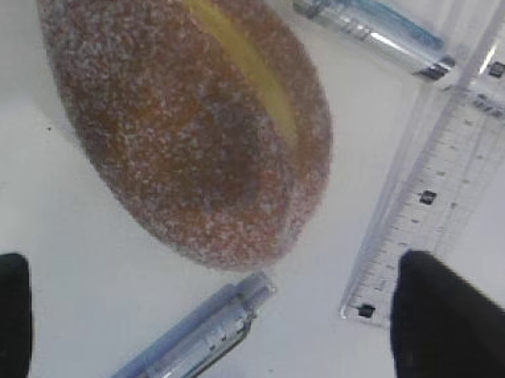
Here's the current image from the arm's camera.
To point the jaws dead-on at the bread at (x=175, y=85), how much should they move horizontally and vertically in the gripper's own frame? 0.8 centimetres left and 3.0 centimetres up.
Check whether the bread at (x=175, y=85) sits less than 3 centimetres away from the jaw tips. No.
